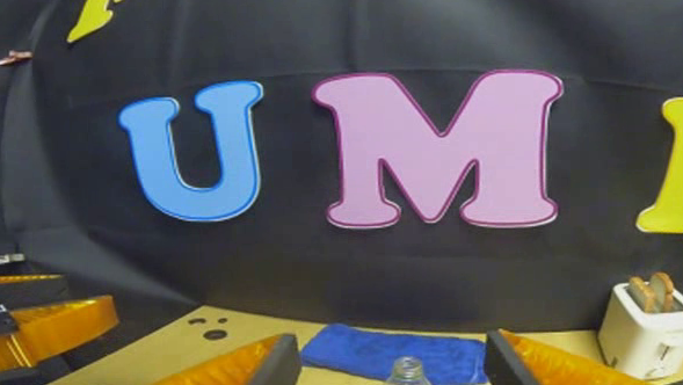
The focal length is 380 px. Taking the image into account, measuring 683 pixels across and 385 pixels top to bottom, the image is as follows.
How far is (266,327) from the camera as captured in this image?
2.782ft

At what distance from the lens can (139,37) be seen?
81.6cm

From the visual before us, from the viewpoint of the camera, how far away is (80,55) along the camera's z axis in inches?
30.97

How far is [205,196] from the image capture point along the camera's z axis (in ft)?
2.70

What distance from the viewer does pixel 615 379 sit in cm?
8.2

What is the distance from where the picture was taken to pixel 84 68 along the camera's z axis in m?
0.79

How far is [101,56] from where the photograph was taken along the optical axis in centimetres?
79.9

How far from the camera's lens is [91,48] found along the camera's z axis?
79.2 cm

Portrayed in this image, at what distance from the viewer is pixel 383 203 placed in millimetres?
743
